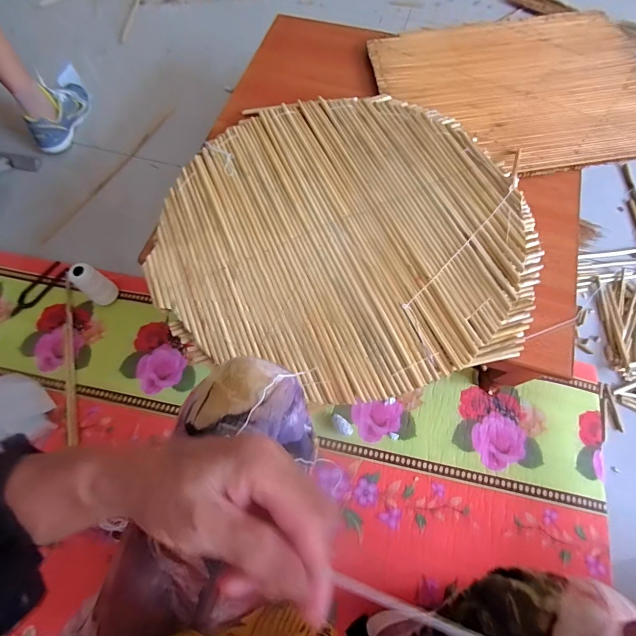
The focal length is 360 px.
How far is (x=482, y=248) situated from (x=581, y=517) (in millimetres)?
513

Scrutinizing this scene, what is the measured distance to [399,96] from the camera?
2.255 feet

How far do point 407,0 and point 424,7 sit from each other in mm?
65

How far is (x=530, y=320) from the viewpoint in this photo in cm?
51.7

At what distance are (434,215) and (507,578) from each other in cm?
46.6

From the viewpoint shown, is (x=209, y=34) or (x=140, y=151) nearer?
(x=140, y=151)

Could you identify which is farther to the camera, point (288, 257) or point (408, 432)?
point (408, 432)

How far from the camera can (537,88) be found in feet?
2.290

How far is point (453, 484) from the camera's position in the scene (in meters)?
0.660

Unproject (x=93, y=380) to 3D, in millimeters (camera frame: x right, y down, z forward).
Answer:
(-455, 127, 728)

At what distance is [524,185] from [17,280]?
1049 millimetres

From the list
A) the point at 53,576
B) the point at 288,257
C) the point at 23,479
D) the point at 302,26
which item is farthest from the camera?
the point at 302,26

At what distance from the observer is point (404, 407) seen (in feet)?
2.331

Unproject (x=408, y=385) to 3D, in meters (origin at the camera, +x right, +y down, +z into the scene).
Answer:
(0.124, 0.092, 0.493)

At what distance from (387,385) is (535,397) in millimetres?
399

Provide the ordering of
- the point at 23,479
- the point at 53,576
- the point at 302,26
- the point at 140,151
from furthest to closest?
the point at 140,151
the point at 302,26
the point at 53,576
the point at 23,479

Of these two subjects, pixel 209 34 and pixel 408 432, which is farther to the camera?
pixel 209 34

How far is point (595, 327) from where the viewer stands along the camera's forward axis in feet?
2.509

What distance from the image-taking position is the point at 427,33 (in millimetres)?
756

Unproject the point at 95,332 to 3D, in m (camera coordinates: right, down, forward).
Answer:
(-0.473, 0.031, 0.765)

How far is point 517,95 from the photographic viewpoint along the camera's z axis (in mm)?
693

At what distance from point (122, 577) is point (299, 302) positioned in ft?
1.199

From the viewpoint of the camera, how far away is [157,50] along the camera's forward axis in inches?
44.82
